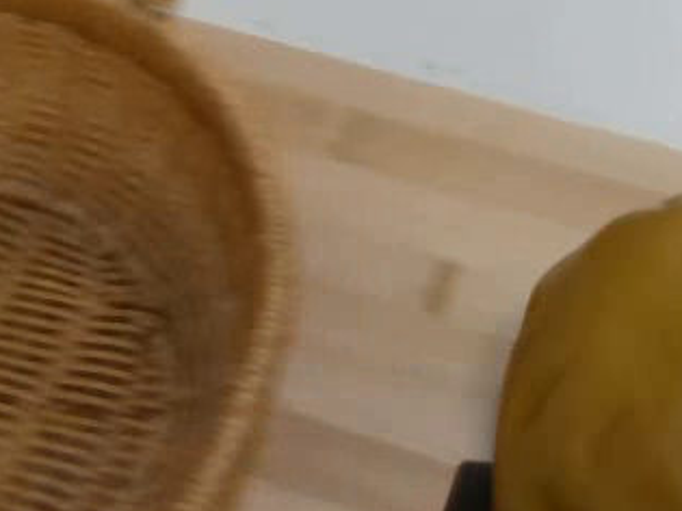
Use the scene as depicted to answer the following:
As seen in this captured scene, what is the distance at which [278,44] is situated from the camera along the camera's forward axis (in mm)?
514

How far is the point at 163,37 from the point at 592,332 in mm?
280

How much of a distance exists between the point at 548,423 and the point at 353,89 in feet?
1.160

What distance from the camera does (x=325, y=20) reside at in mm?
533

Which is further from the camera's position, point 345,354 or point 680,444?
point 345,354

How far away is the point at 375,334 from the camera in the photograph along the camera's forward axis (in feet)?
1.449

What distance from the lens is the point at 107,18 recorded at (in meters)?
0.423

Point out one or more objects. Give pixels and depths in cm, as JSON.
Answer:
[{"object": "board", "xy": [386, 273], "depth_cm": 45.4}]

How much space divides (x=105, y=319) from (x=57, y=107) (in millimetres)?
76

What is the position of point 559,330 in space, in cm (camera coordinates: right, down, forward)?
(2.8, 0.9, 16.4)

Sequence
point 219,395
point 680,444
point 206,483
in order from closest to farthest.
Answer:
point 680,444
point 206,483
point 219,395

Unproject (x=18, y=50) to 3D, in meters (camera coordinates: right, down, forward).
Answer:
(-0.106, -0.068, 0.447)

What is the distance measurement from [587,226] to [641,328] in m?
0.309

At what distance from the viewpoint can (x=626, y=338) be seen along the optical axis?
154 millimetres

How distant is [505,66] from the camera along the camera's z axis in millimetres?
511

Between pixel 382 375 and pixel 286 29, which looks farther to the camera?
pixel 286 29

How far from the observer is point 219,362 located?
40.5 centimetres

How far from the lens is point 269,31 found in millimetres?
533
